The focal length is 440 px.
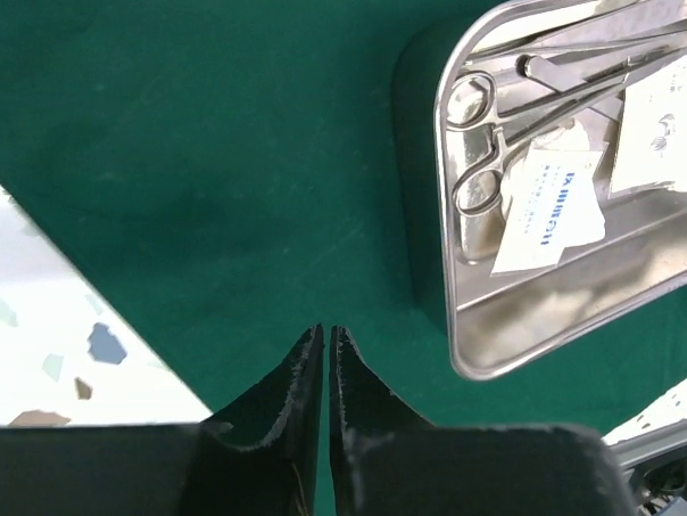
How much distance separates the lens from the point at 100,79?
0.137 m

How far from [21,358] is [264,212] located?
108mm

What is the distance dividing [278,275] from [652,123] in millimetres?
207

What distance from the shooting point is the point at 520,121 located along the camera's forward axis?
0.201 meters

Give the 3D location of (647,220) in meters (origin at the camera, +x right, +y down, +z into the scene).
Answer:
(0.192, -0.024, 0.273)

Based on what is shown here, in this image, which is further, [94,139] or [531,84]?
[531,84]

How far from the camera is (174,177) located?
0.159 metres

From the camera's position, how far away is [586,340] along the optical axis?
311 millimetres

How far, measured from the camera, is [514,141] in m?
0.204

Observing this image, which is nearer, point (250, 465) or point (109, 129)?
point (250, 465)

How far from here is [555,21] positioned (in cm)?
18.4

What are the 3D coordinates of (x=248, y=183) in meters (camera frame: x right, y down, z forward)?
(-0.036, -0.028, 0.170)

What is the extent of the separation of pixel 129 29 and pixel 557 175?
19.2cm

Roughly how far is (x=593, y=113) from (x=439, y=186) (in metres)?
0.116

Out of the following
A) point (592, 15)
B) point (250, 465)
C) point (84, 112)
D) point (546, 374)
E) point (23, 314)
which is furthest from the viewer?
point (546, 374)

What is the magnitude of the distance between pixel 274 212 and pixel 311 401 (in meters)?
0.104

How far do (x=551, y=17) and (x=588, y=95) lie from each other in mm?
44

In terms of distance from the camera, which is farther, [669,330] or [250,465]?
[669,330]

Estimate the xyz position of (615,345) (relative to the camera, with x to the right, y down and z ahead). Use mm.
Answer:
(207, 67, 330)

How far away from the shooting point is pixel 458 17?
167mm

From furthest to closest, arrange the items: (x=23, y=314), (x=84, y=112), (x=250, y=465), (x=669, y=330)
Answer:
(x=669, y=330) > (x=23, y=314) > (x=84, y=112) > (x=250, y=465)

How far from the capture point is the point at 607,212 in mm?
251

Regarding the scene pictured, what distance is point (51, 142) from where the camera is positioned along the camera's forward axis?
140 millimetres
